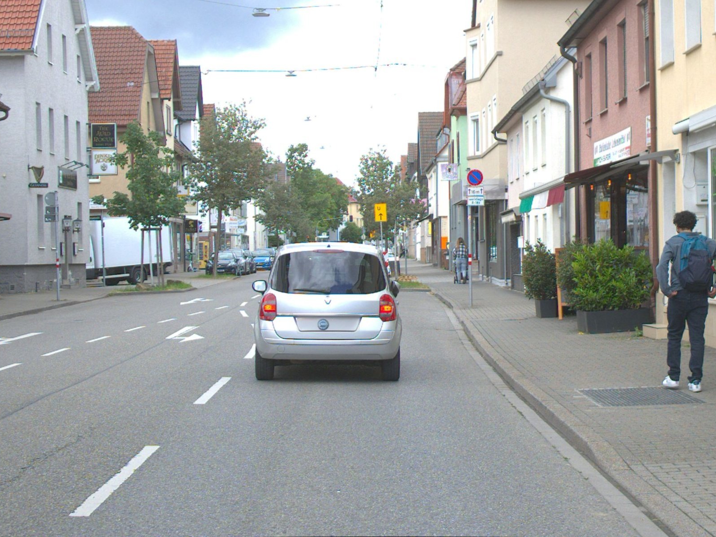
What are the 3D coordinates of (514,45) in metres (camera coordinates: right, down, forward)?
(5.35, -7.54, 52.22)

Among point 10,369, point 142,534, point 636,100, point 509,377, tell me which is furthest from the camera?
point 636,100

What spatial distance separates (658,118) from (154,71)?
54012 mm

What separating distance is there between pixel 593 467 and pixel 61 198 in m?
36.9

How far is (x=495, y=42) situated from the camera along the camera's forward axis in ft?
194

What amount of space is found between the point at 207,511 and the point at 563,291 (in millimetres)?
21618

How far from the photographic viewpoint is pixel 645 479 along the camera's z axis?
10092 millimetres

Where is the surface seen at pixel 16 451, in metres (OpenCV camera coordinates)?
(-2.53, 1.35, 11.40)

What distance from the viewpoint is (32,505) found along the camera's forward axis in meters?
8.99

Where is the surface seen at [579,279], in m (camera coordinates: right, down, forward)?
(3.52, 0.17, 24.27)

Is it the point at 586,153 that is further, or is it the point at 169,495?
the point at 586,153

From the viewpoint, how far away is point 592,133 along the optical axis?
104 ft

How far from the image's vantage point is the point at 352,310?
16.5 metres

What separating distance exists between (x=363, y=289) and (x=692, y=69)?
284 inches

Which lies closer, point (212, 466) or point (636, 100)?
point (212, 466)

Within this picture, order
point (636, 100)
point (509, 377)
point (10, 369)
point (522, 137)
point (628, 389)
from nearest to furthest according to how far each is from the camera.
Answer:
point (628, 389), point (509, 377), point (10, 369), point (636, 100), point (522, 137)

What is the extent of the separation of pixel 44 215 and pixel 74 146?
19.0 feet

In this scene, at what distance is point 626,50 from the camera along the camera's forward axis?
2750 cm

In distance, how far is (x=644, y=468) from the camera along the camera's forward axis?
10.4 meters

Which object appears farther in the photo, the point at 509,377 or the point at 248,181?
the point at 248,181

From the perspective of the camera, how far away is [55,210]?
53.2 metres

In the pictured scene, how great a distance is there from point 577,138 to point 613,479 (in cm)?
2666

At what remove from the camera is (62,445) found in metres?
11.7
